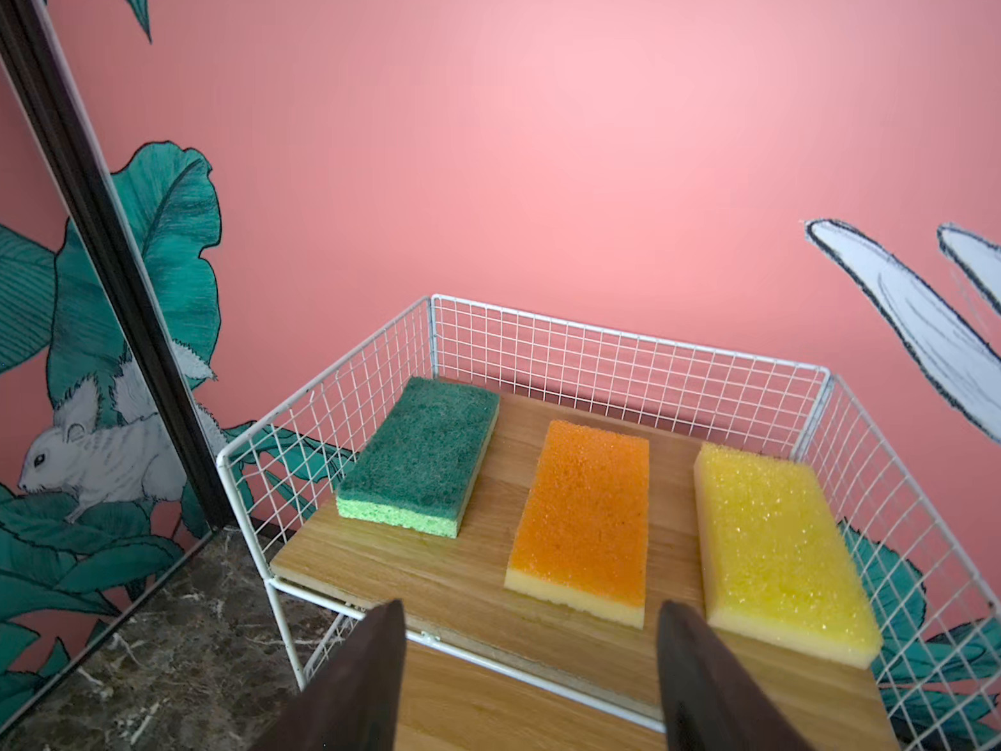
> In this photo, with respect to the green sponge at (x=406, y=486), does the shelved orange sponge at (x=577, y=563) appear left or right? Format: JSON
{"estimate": "right"}
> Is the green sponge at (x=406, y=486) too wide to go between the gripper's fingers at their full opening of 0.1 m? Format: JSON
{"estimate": false}
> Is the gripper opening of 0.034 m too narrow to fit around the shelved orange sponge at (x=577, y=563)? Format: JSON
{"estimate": true}
